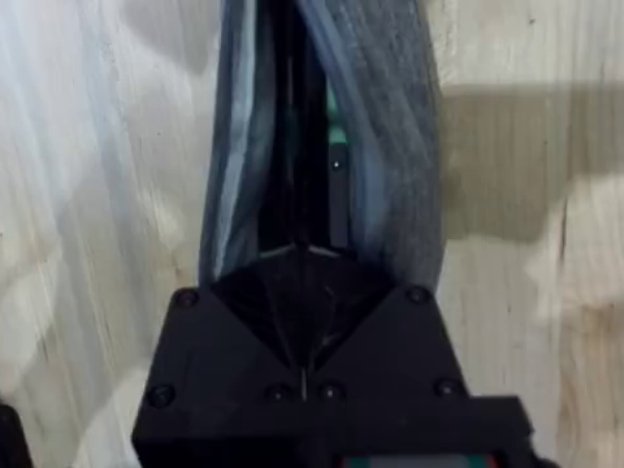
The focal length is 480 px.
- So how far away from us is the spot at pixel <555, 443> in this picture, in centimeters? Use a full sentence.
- The estimated depth of the spot at pixel <555, 443> from the camera is 25 centimeters.
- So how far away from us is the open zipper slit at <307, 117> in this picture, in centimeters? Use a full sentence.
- The estimated depth of the open zipper slit at <307, 117> from the camera is 20 centimeters.
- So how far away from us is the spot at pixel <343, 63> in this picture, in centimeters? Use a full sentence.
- The estimated depth of the spot at pixel <343, 63> from the camera is 16 centimeters.
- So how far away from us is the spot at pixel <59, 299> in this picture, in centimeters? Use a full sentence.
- The estimated depth of the spot at pixel <59, 299> from the camera is 32 centimeters.
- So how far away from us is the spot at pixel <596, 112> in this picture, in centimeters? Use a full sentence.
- The estimated depth of the spot at pixel <596, 112> from the camera is 20 centimeters.
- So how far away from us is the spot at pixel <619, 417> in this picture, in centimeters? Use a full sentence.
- The estimated depth of the spot at pixel <619, 417> from the camera is 23 centimeters.
